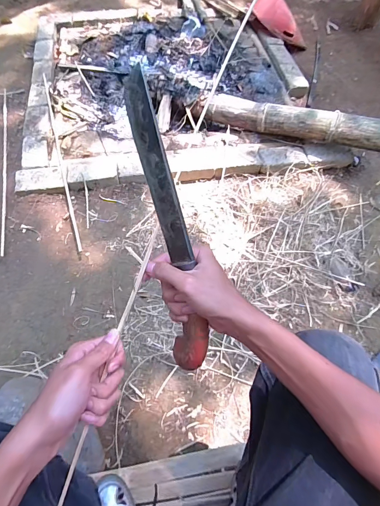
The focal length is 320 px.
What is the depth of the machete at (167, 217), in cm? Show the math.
Endpoints: (138, 63), (196, 369)
Actual size: about 35.1 cm
Size in pixels = sqrt((196 - 138)^2 + (369 - 63)^2) = 311 px
Depth = focal length * actual size / size in pixels = 320 * 35.1 / 311 = 36.1 cm
